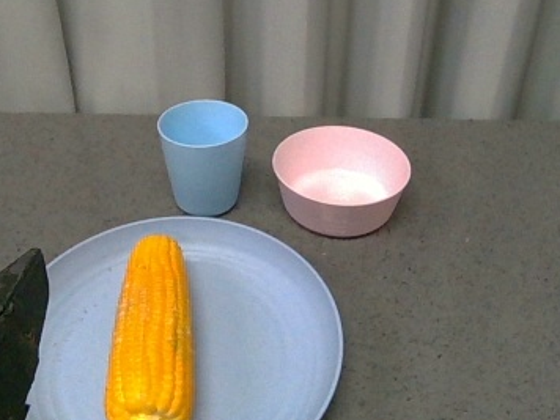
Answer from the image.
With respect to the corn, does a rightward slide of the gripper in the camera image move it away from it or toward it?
Away from it
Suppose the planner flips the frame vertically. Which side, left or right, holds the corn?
Left
